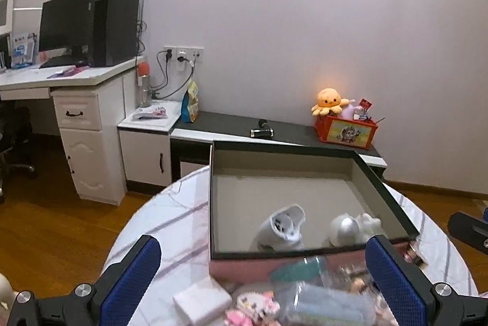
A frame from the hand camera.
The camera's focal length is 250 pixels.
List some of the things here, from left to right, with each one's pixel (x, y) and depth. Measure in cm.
1. large open box: [248, 182], 41.9 cm
2. orange octopus plush toy: [328, 100], 127.9 cm
3. red storage box: [331, 129], 132.1 cm

